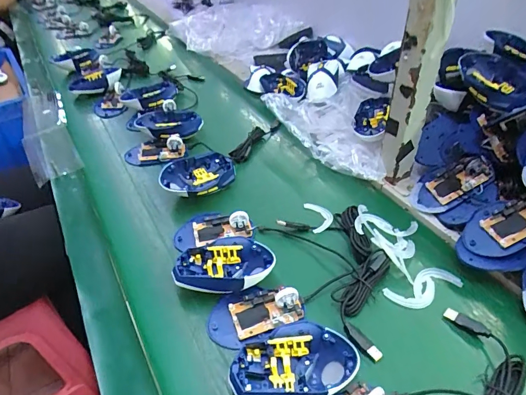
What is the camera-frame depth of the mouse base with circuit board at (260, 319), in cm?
42.9
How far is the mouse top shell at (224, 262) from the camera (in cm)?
47.2
